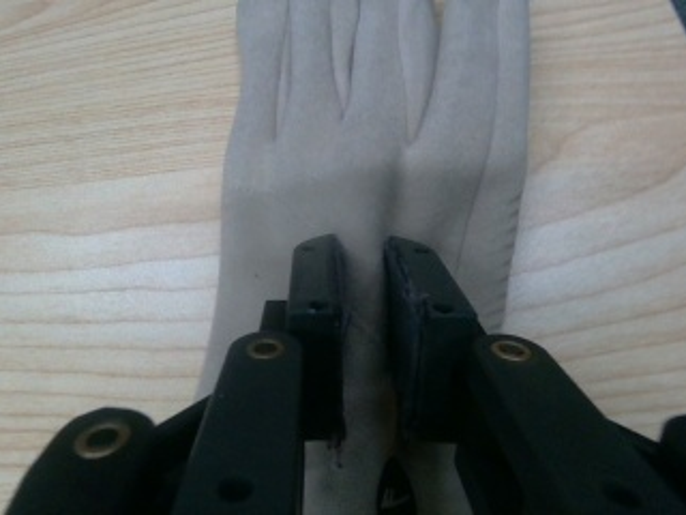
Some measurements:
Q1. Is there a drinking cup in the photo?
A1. No, there isn't one.

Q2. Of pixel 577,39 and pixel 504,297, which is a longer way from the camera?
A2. Pixel 577,39.

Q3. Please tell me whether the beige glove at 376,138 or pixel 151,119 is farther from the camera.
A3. Pixel 151,119.

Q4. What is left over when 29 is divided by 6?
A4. The remainder is 5, since 6 times 4 is 24.

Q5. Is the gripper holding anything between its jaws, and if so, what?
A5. No, its jaws look empty.

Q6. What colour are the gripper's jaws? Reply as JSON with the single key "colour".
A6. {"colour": "black"}

